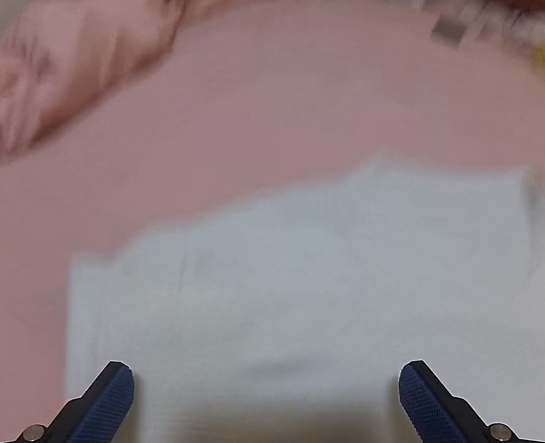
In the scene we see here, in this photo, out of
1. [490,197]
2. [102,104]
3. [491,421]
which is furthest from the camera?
[102,104]

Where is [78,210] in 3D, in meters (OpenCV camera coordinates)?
(-0.145, -0.013, 0.208)

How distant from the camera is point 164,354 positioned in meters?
0.120

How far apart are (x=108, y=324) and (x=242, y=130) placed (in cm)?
18.9

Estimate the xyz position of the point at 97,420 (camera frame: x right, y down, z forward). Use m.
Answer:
(-0.052, 0.056, 0.069)

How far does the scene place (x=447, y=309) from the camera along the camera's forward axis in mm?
132

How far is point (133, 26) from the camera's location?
37.7cm

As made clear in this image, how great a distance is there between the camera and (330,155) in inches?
9.07

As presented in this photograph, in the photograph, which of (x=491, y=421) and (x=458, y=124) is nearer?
(x=491, y=421)

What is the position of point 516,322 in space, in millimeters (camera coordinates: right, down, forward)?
(128, 46, 123)

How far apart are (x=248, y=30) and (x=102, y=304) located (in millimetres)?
575

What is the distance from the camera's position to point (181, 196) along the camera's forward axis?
0.681 feet

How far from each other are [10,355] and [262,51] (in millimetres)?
461

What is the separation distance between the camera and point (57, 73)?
11.18 inches

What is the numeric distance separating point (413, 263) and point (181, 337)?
11.8 cm

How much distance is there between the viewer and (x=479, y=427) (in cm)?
5.6

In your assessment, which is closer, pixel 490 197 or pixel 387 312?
pixel 387 312

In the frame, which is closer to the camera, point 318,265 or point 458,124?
point 318,265

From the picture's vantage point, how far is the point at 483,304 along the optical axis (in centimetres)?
13.2

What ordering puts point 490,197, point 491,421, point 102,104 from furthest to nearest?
point 102,104
point 490,197
point 491,421

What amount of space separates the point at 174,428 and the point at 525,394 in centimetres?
16.0

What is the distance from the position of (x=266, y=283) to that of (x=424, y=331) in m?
0.077

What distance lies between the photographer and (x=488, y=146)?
250 millimetres
